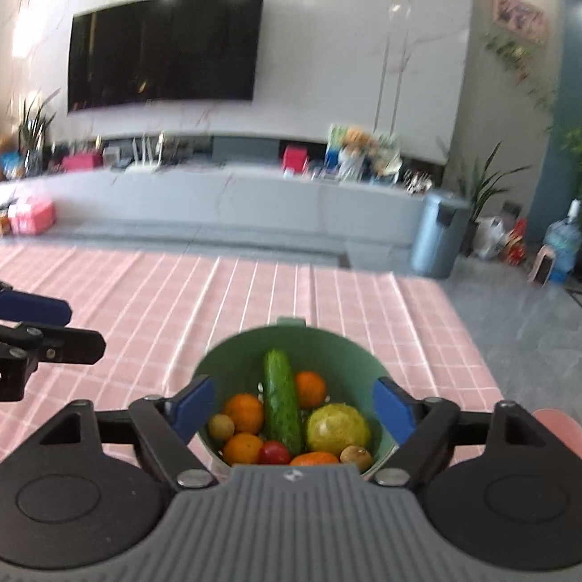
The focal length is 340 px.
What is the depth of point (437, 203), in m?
1.365
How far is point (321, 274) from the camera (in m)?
0.622
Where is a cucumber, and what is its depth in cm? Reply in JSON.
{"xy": [283, 425], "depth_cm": 29.3}
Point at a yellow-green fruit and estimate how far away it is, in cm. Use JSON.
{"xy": [335, 427], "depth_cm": 28.0}
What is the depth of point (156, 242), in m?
1.567
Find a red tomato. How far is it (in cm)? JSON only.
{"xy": [273, 453], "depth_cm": 26.2}
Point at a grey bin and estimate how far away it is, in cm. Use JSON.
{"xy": [445, 215], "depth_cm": 135.5}
